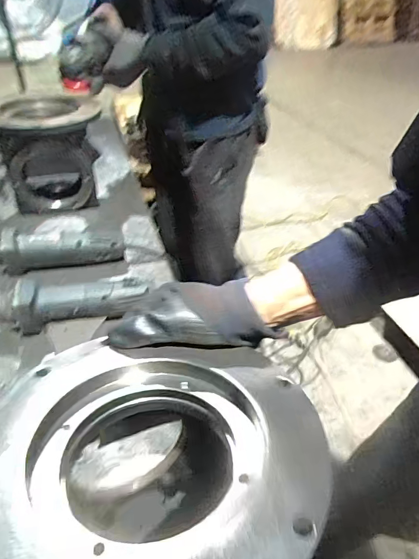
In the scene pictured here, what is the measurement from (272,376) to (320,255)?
0.114 m

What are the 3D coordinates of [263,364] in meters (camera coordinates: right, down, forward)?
(0.045, 0.071, 0.329)

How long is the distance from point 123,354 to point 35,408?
0.251 feet

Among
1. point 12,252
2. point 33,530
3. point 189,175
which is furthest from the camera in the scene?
point 189,175

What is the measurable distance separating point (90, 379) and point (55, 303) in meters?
0.297

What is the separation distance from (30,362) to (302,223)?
173.2 centimetres

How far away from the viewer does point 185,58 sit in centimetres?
80.5

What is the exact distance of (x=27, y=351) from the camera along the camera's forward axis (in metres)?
0.583

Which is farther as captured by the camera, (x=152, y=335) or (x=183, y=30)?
(x=183, y=30)

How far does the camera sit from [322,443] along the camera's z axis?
0.265 m

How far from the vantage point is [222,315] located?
1.099ft

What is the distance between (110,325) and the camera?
620 millimetres

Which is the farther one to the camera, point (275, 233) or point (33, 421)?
point (275, 233)

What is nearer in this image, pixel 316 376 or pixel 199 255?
pixel 199 255

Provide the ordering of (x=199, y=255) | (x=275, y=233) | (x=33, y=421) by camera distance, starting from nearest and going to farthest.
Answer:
1. (x=33, y=421)
2. (x=199, y=255)
3. (x=275, y=233)

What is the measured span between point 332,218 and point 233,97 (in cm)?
137.5

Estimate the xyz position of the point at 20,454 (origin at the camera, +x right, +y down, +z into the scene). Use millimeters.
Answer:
(-125, 116, 262)

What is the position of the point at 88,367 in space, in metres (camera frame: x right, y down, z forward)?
(-0.098, 0.072, 0.324)

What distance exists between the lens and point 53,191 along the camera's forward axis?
34.56 inches

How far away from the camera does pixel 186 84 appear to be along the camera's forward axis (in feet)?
2.816

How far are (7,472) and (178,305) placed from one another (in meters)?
0.167

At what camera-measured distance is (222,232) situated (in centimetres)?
108.0

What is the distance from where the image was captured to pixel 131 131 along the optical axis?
2020mm
